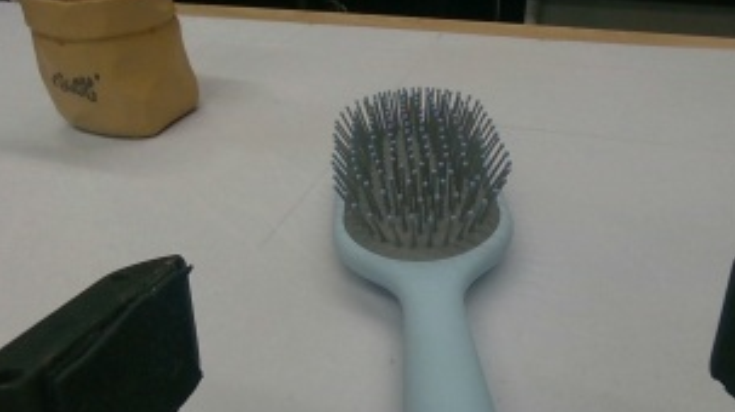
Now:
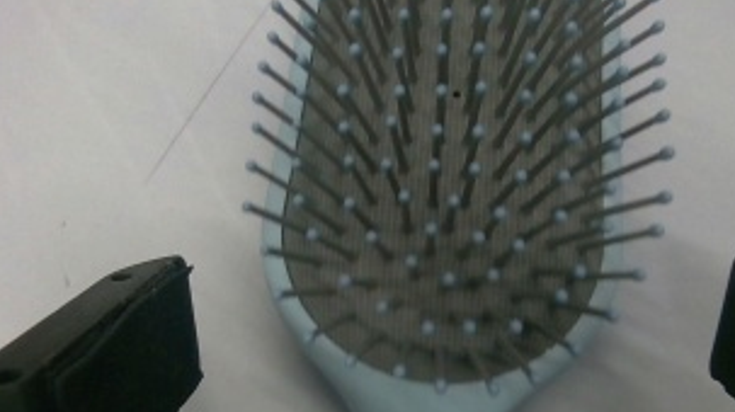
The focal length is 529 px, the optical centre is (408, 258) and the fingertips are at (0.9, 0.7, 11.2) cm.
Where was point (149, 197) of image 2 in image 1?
[261, 254]
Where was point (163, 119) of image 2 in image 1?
[265, 225]
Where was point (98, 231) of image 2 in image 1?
[232, 271]
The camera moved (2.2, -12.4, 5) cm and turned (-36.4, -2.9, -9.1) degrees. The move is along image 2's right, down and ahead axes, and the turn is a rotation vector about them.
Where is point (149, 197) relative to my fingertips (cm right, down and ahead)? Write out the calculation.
Match in image 1: (261, 254)
Lens distortion: small
Without the rotation = (261, 254) rotated by (36.4, 2.9, 9.1) degrees = (291, -164)
Parallax in y = -164 − 197 = -361 px
Pixels from centre = -164 − 258 = -422 px
Depth = (focal length × move down − pixels from centre × move ahead) / parallax = (529 × (-12.4) − (-422) × 5) / (-361) = (-6559.6 − (-2110)) / (-361) = -4449.6 / (-361) = 12.3 cm
Right of the camera = (x − centre x) × depth / focal length = (149 − 408) × 12.3 / 529 = -6.0 cm
Down from the camera = (y − centre y) × depth / focal length = (197 − 258) × 12.3 / 529 = -1.4 cm
Offset = (right, down, depth) − fingertips = (-6.0, -1.4, 12.3) − (0.9, 0.7, 11.2) = (-6.9, -2.1, 1.1) cm
Between the fingers? no
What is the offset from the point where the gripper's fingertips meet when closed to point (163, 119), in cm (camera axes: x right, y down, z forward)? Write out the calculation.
Match in image 1: (265, 225)
Lens distortion: small
Without the rotation = (265, 225) rotated by (36.4, 2.9, 9.1) degrees = (296, -211)
Parallax in y = -211 − 119 = -330 px
Pixels from centre = -211 − 258 = -469 px
Depth = (focal length × move down − pixels from centre × move ahead) / parallax = (529 × (-12.4) − (-469) × 5) / (-330) = (-6559.6 − (-2345)) / (-330) = -4214.6 / (-330) = 12.8 cm
Right of the camera = (x − centre x) × depth / focal length = (163 − 408) × 12.8 / 529 = -5.9 cm
Down from the camera = (y − centre y) × depth / focal length = (119 − 258) × 12.8 / 529 = -3.4 cm
Offset = (right, down, depth) − fingertips = (-5.9, -3.4, 12.8) − (0.9, 0.7, 11.2) = (-6.8, -4.1, 1.6) cm
Between the fingers? no
